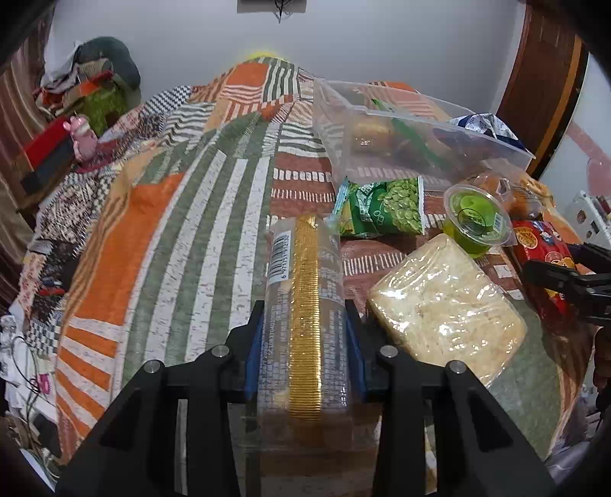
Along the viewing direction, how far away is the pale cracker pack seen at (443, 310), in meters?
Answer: ~0.087 meters
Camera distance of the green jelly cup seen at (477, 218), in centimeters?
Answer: ~12.7 centimeters
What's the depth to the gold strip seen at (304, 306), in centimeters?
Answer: ~9.0 centimeters
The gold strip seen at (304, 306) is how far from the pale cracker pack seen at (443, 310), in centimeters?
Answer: ~6.0 centimeters
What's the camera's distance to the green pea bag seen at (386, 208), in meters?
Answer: ~0.149 meters
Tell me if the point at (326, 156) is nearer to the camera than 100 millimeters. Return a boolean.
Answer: false
